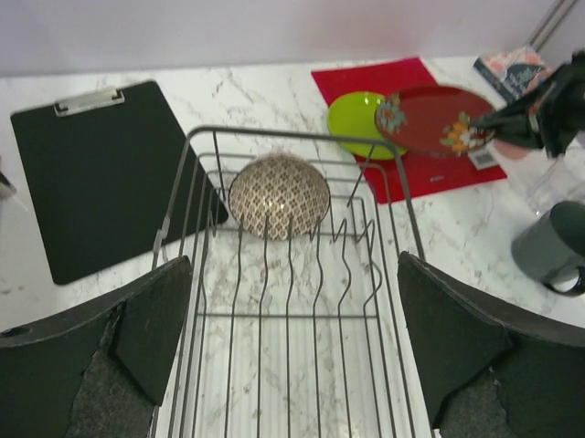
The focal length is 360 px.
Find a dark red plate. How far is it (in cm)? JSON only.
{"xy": [425, 119], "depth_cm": 49.3}
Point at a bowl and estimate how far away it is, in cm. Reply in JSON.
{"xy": [279, 187], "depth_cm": 40.4}
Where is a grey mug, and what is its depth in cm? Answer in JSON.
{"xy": [549, 248], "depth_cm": 44.6}
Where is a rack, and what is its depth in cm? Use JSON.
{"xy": [291, 351], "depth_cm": 40.3}
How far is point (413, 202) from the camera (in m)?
0.541
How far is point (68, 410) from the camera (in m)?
0.071
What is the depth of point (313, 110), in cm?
61.7
